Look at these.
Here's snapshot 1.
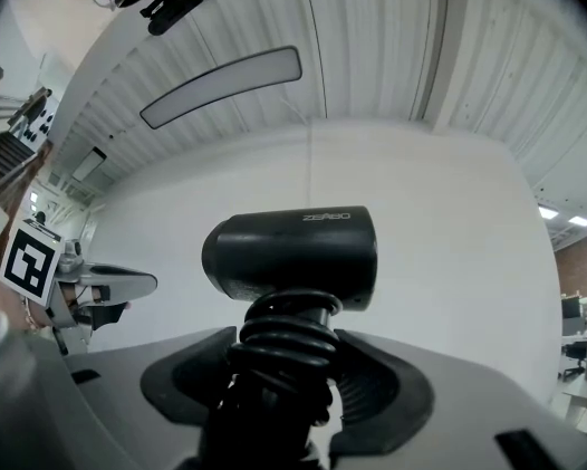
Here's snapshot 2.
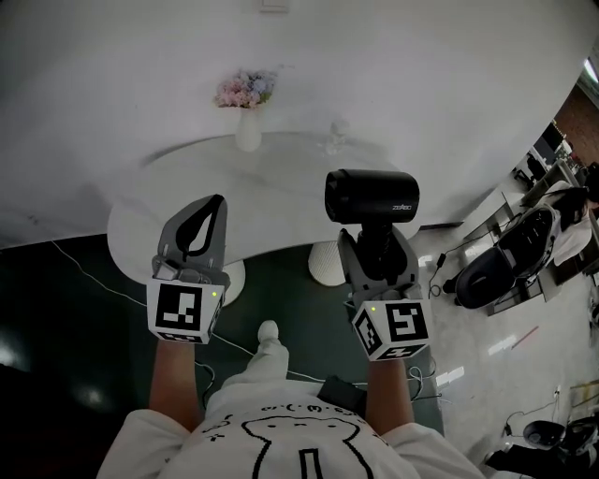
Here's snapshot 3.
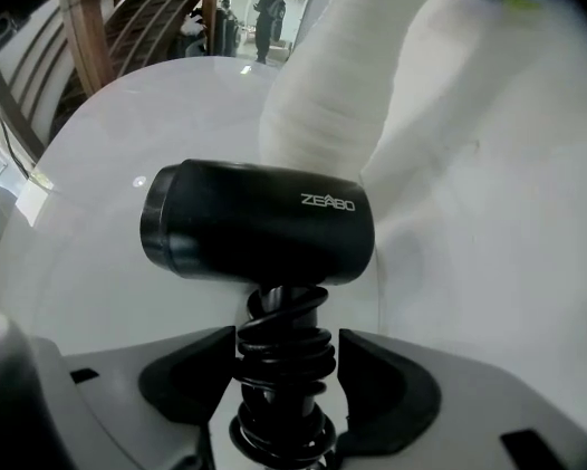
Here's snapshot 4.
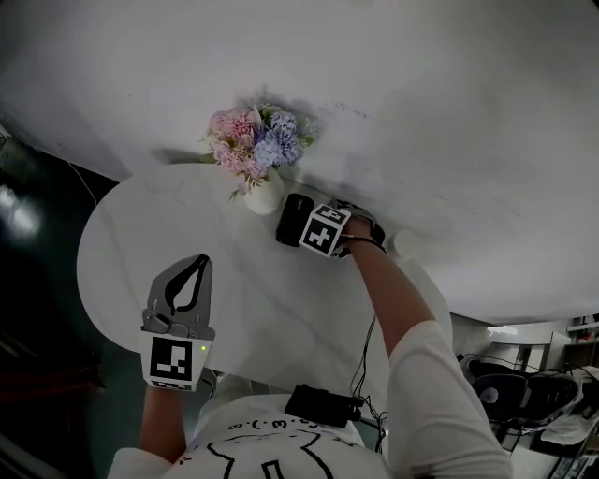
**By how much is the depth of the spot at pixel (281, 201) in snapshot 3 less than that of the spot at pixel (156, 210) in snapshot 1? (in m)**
1.301

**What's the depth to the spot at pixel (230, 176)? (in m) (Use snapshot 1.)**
1.289

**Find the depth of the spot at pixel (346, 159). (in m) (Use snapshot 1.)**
1.109

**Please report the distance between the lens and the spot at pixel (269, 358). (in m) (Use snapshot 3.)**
0.076

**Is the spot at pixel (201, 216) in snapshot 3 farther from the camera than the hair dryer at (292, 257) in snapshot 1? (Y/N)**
N

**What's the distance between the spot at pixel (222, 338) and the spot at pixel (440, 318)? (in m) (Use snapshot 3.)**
0.160

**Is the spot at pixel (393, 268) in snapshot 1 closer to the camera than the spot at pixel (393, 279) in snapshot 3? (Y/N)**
N

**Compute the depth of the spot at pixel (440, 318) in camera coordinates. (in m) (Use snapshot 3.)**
0.099

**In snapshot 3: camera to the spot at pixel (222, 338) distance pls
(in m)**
0.086

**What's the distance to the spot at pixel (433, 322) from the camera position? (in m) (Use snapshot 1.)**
0.599

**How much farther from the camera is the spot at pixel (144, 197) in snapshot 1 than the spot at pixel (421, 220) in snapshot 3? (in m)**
1.457

